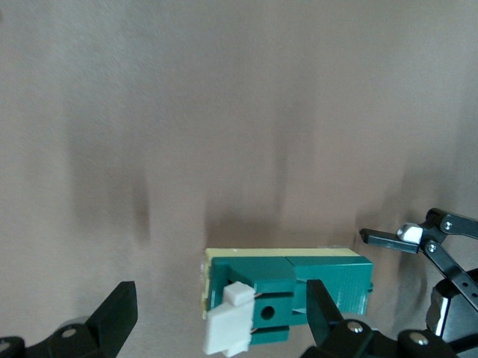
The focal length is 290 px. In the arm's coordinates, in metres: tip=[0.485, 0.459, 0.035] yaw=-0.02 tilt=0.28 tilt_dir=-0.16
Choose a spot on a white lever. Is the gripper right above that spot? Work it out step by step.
White lever: pixel (228, 335)
Going straight down, the gripper lands at: (221, 285)
Error right in the picture ≈ -0.001 m
Error up in the picture ≈ -0.020 m
Picture right, in the arm's axes = (cos(yaw), sin(yaw)) = (cos(-0.02), sin(-0.02)) = (1.000, -0.020)
Picture up, in the arm's axes = (-sin(yaw), cos(yaw)) = (0.020, 1.000)
Move = error right * picture right + error up * picture up = -0.001 * (1.000, -0.020) + (-0.020) * (0.020, 1.000) = (-0.001, -0.020) m
New position = tip + move = (0.485, 0.459) + (-0.001, -0.020) = (0.484, 0.439) m
Distance to move = sqrt((-0.001)^2 + (-0.020)^2) = 0.02002 m
Lined up (within 0.02 m)? 0.02002 >= 0.02, so no
